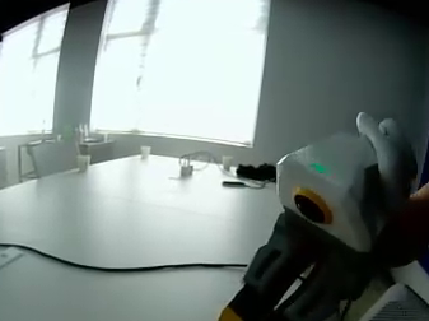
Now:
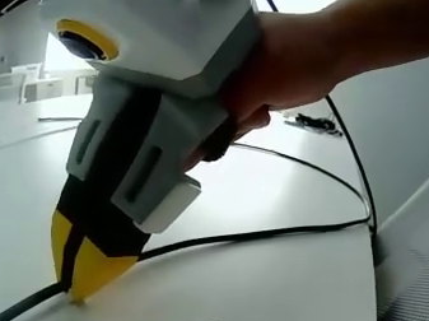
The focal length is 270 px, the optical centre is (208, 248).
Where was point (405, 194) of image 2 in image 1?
hidden
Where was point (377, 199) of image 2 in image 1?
hidden
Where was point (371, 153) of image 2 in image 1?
hidden
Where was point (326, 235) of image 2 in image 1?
out of view
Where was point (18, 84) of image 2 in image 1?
out of view
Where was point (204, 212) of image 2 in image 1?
out of view
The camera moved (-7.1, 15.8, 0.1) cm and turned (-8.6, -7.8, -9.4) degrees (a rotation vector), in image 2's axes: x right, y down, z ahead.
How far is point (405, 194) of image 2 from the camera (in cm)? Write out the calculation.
In image 1: hidden, so can't triangulate
Depth by eye ≈ 188.8 cm
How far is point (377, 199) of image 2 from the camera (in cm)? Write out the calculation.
In image 1: hidden, so can't triangulate
Depth by eye ≈ 208.1 cm
